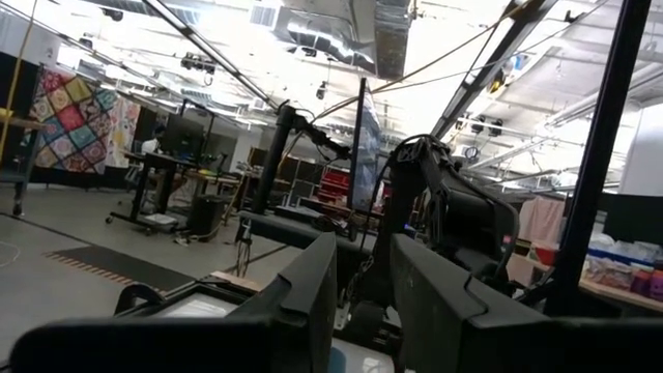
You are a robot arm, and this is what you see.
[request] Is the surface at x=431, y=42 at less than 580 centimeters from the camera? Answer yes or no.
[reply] yes
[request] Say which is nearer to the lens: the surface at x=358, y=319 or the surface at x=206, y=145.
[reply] the surface at x=358, y=319
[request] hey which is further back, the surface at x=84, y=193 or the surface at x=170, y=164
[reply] the surface at x=84, y=193
